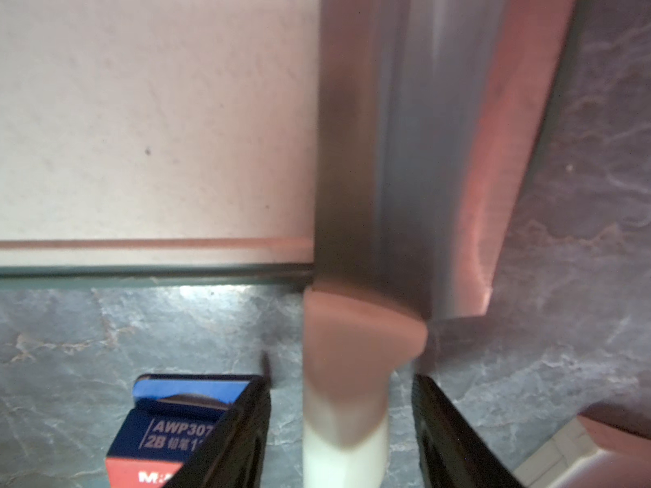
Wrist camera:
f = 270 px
What's the camera depth reading for the surface at x=145, y=149? Give it in mm. Tell me briefly. -> From where the picture was taken, the surface at x=145, y=149 is about 61 mm away.
Need depth of the surface at x=586, y=184 from the camera. Give it in mm. Tell me briefly. -> Measured from the camera, the surface at x=586, y=184 is 69 mm away.
Range to the surface at x=581, y=357? Give it in mm. Tell me briefly. -> The camera is separated from the surface at x=581, y=357 by 94 mm.
